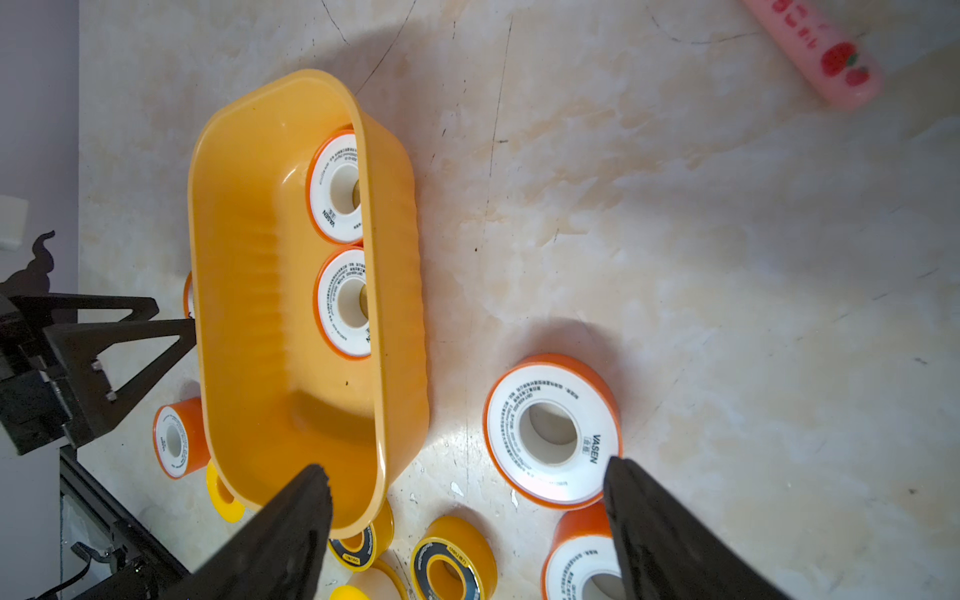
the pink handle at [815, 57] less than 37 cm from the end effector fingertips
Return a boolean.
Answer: true
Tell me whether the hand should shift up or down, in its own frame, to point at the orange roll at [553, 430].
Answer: down
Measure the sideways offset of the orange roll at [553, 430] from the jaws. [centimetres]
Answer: right by 4.8
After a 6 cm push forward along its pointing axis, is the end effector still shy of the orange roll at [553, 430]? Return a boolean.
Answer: true
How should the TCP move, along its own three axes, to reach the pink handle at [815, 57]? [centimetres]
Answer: right by 14.0; up by 10.6; forward by 9.9
